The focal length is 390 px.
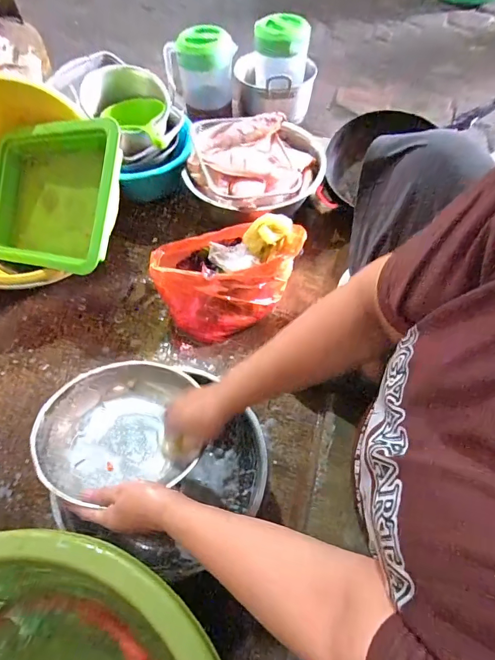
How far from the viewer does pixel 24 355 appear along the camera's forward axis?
843mm

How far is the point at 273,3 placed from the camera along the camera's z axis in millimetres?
1931

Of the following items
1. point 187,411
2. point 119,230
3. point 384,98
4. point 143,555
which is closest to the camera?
point 187,411

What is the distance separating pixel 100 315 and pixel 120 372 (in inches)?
13.06

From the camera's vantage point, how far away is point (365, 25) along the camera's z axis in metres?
1.750

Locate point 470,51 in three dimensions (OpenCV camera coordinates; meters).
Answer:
(0.814, -1.004, 1.559)

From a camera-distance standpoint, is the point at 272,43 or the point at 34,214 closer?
the point at 34,214

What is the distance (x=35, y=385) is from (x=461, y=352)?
2.688 ft

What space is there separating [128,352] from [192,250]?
0.268 metres

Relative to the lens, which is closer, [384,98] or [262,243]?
[262,243]

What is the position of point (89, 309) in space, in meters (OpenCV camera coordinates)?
(-0.377, -0.045, 0.918)

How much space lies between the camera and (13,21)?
1.331 meters

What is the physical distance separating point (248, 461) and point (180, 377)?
204 mm

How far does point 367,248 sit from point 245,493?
44.9 cm

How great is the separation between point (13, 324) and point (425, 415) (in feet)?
3.030

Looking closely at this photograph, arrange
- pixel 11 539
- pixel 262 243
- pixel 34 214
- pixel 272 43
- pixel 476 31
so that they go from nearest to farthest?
pixel 11 539 → pixel 262 243 → pixel 34 214 → pixel 272 43 → pixel 476 31

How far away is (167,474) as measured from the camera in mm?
523

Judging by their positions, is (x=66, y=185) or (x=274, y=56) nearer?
(x=66, y=185)

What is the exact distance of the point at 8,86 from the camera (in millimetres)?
825

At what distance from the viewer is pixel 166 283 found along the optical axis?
2.639 ft

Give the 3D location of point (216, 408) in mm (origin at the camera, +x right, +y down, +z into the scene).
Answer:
(-39, 101, 476)

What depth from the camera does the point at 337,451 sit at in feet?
2.267

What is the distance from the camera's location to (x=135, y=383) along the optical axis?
0.629 metres
